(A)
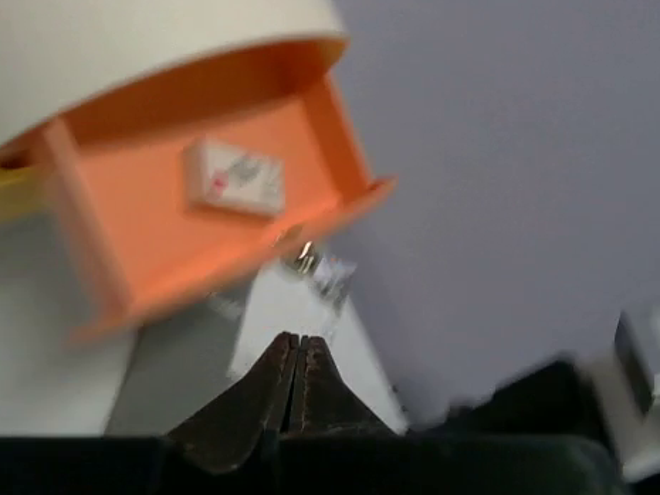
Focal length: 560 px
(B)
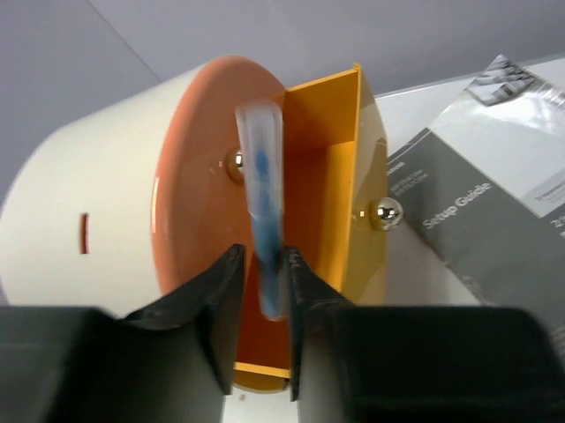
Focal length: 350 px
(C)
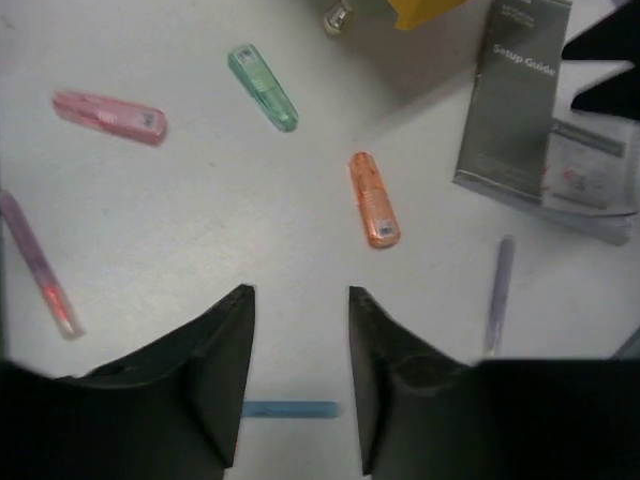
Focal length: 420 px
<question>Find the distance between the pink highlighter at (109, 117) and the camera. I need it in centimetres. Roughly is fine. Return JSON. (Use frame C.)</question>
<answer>{"answer_cm": 33}</answer>
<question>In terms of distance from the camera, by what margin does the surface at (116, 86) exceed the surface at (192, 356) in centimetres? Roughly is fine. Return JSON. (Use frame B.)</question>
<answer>{"answer_cm": 44}</answer>
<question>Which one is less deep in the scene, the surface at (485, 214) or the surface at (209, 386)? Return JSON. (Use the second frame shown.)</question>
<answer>{"answer": "surface at (209, 386)"}</answer>
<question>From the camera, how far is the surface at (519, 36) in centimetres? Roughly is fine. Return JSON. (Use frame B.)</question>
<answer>{"answer_cm": 41}</answer>
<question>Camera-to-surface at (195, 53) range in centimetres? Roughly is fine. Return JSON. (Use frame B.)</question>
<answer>{"answer_cm": 52}</answer>
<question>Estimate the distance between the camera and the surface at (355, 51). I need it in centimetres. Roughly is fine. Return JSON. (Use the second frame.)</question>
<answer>{"answer_cm": 47}</answer>
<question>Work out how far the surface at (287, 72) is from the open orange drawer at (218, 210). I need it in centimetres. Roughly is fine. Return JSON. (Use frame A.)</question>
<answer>{"answer_cm": 10}</answer>
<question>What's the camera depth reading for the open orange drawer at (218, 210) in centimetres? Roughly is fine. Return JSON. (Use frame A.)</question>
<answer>{"answer_cm": 29}</answer>
